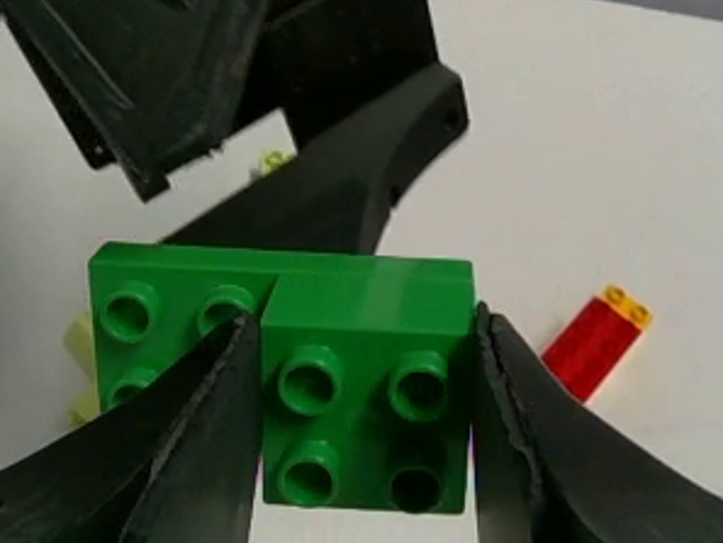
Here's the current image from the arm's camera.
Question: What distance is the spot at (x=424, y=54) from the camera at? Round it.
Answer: About 27 cm from the camera.

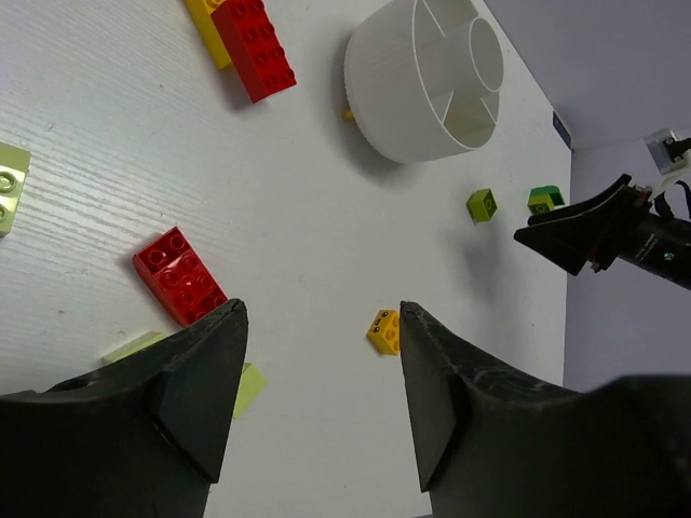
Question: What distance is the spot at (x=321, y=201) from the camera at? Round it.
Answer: About 37 cm from the camera.

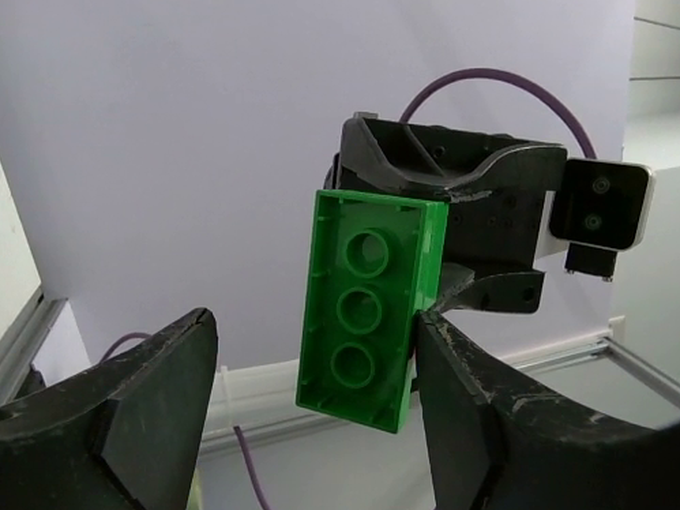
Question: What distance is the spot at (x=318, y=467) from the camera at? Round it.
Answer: About 98 cm from the camera.

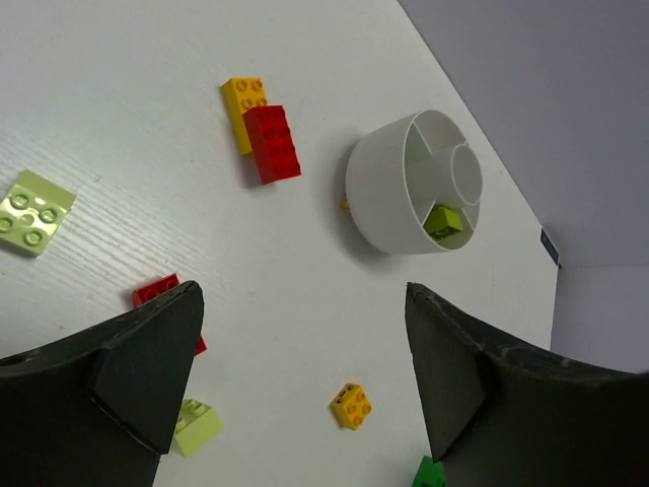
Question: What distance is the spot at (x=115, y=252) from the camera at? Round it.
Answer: About 28 cm from the camera.

